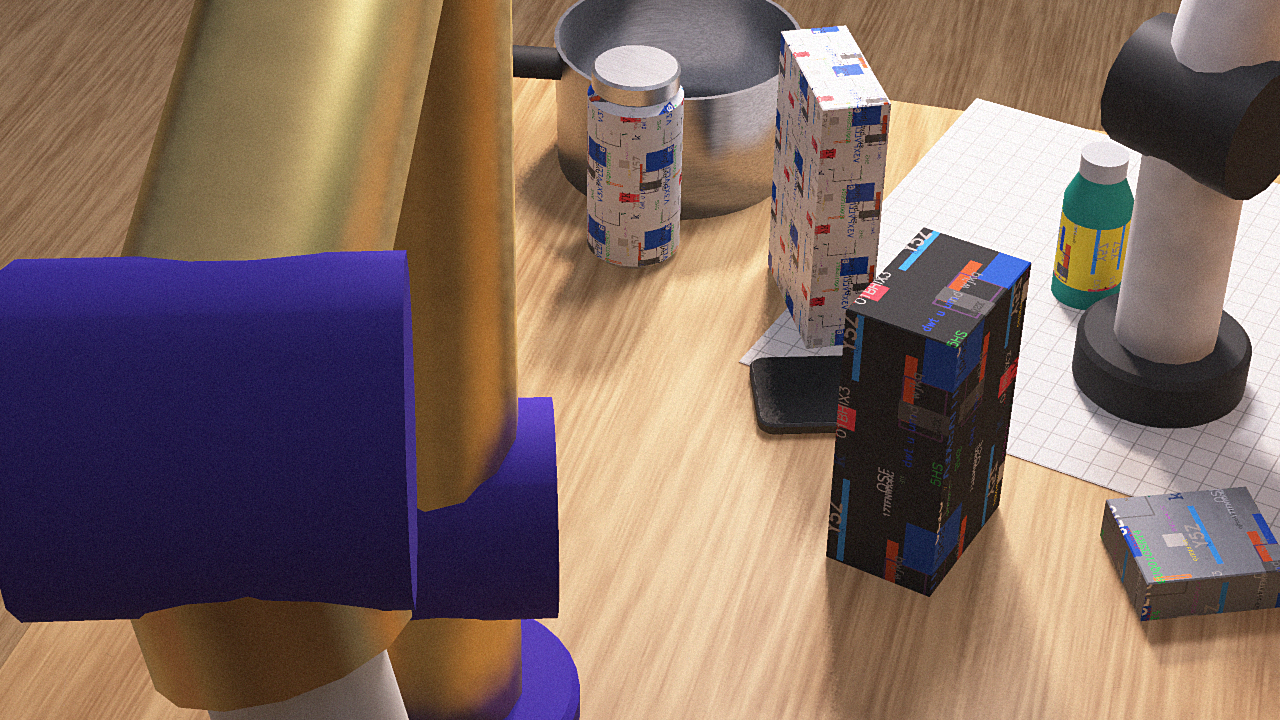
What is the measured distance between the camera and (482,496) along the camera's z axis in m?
1.142

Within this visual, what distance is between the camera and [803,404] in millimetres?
1497

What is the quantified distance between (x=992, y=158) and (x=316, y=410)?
1125 mm

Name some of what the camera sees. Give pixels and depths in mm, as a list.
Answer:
- box (925, 408): 1302 mm
- jar (634, 156): 1568 mm

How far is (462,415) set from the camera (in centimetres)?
111.3

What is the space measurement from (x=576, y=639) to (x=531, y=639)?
0.185 feet

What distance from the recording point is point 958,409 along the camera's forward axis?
1.304 m

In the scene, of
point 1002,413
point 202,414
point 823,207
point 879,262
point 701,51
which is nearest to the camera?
point 202,414

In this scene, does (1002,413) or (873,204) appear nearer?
(1002,413)

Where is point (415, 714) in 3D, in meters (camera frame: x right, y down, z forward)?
(-0.111, 0.175, 1.219)

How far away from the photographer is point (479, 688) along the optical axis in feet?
3.983

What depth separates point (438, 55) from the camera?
1.007 metres

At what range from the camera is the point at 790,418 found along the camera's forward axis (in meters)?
1.485

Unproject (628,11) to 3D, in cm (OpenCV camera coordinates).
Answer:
(-0.8, -24.7, 175.6)

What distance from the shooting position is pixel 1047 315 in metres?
1.590

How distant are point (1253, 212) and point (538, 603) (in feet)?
2.417

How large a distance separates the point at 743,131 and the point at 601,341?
18.8 cm

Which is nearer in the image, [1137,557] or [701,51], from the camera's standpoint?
[1137,557]
